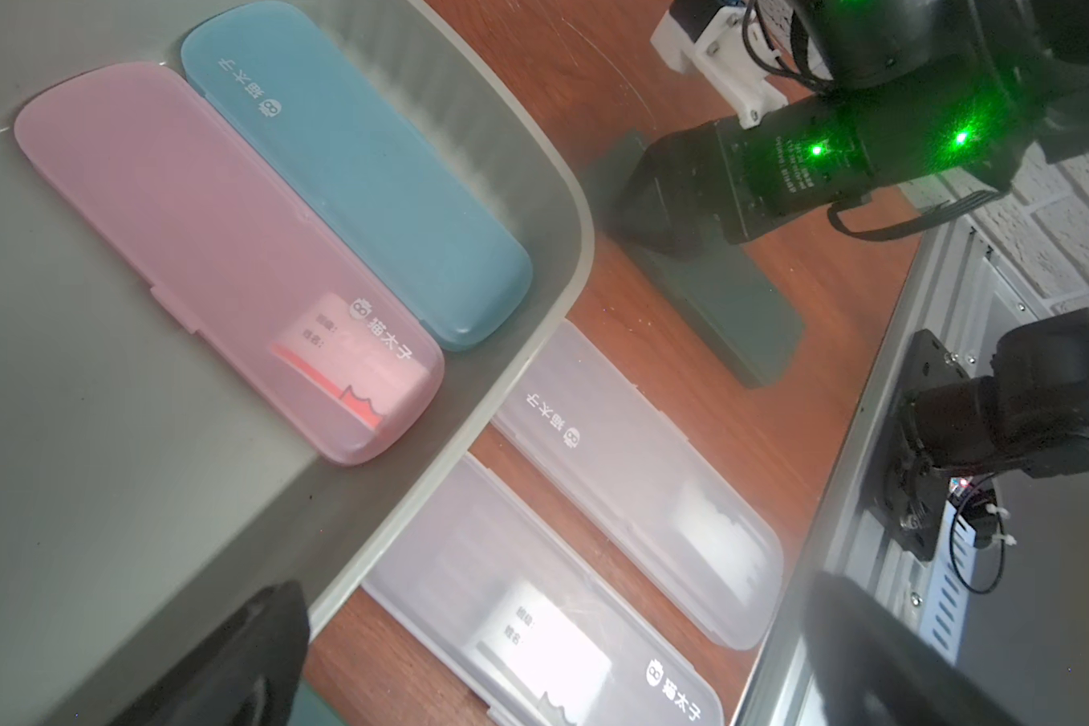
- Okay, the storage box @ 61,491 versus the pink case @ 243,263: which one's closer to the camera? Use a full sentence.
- Weighing the storage box @ 61,491 against the pink case @ 243,263 for camera distance, the nearer is the storage box.
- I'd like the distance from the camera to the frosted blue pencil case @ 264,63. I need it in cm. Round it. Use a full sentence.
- The depth of the frosted blue pencil case @ 264,63 is 30 cm.
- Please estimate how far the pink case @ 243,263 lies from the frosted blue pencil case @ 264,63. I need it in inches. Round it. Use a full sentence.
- Measured point to point, the pink case @ 243,263 and the frosted blue pencil case @ 264,63 are 4 in apart.
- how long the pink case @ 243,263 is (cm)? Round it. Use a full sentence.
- Judging from the image, the pink case @ 243,263 is about 22 cm long.
